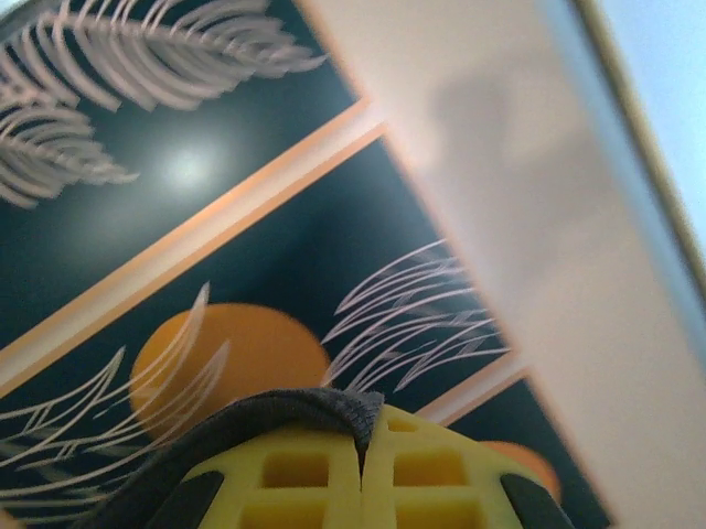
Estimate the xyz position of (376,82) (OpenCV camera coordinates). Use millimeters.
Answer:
(26, -188, 441)

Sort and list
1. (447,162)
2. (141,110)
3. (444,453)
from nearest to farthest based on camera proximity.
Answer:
(444,453) → (141,110) → (447,162)

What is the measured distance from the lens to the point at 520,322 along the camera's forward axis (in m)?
0.53

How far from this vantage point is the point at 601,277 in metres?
0.53

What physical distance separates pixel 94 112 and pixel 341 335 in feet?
1.12

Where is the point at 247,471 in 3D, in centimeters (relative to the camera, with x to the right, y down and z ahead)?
(-1.6, 3.1, 6.5)

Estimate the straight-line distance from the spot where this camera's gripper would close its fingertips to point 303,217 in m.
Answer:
0.39

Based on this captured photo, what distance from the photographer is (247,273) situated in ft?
1.56

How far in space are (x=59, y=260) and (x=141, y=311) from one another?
9.6 cm

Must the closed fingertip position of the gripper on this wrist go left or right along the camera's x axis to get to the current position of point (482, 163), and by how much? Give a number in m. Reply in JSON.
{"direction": "right", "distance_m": 0.143}

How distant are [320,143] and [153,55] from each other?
0.18 meters

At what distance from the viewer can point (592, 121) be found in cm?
48.0

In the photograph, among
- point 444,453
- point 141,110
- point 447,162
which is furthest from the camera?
point 447,162

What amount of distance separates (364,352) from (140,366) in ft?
0.83

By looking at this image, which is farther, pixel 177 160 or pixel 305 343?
pixel 305 343

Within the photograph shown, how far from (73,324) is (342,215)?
0.31m

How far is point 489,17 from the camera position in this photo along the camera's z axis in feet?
1.44

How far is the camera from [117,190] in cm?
43.6

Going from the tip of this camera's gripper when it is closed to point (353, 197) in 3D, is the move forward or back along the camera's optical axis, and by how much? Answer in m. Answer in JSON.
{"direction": "forward", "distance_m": 0.375}

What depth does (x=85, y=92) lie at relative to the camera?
1.344 feet

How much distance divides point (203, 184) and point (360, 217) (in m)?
0.17

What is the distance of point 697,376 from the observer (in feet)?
1.93

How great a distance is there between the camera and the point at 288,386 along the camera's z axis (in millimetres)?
516

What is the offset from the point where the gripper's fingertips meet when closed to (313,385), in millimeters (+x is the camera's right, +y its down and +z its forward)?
(-46, 106, 426)

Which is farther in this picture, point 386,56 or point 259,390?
point 259,390

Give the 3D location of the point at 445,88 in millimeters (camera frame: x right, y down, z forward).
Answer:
(98, -185, 451)

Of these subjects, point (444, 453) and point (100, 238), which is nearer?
point (444, 453)
